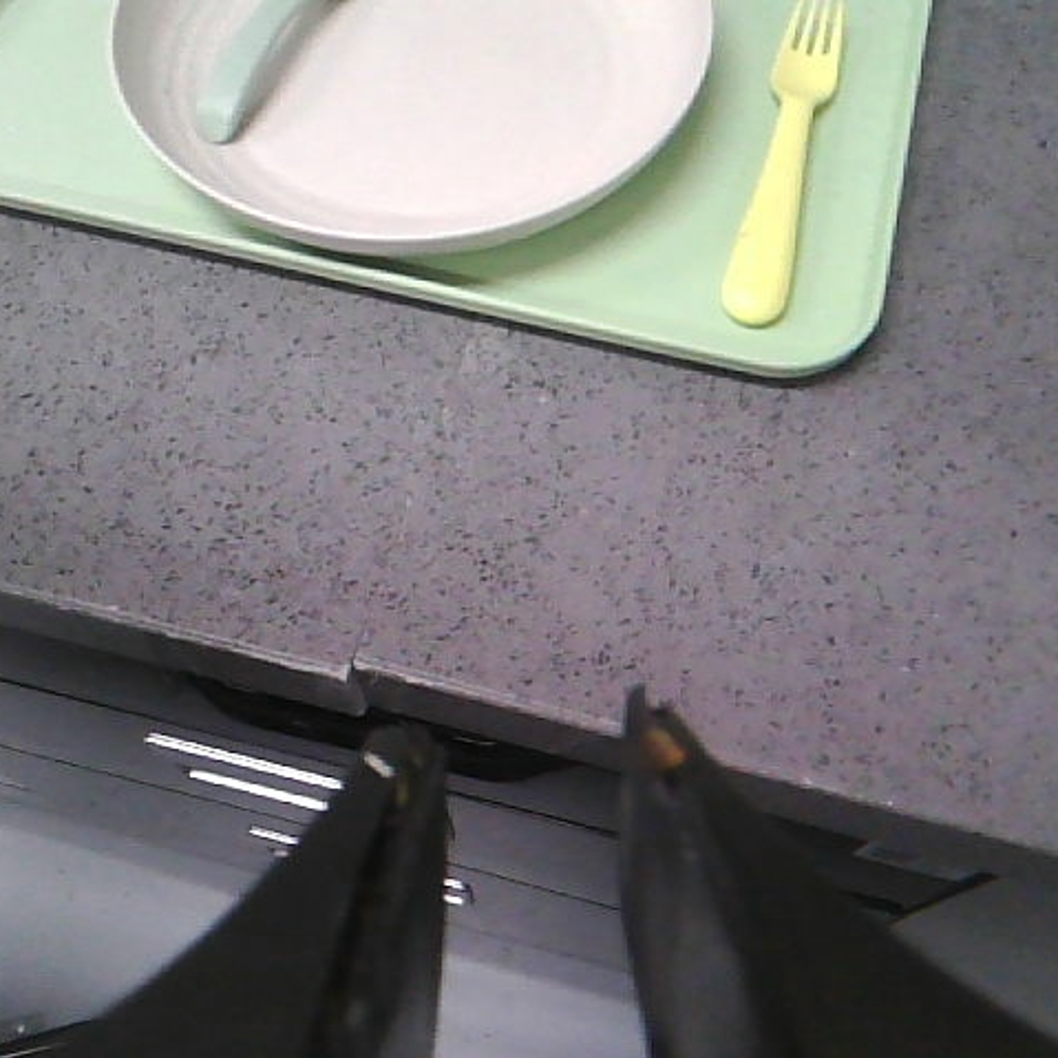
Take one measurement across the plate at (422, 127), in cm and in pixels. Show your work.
Real size ≈ 18.8 cm
Opposite edges: (138, 128), (674, 128)
Size in pixels = 674 - 138 = 536 px
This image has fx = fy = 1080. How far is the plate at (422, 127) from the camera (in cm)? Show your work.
Distance = focal length × real size / size in pixels = 1080 × 18.8 / 536 = 37.9 cm
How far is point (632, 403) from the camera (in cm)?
36.3
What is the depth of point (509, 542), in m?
0.340
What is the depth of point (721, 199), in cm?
40.1
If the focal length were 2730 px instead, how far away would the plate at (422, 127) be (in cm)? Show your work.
Distance = focal length × real size / size in pixels = 2730 × 18.8 / 536 = 95.8 cm
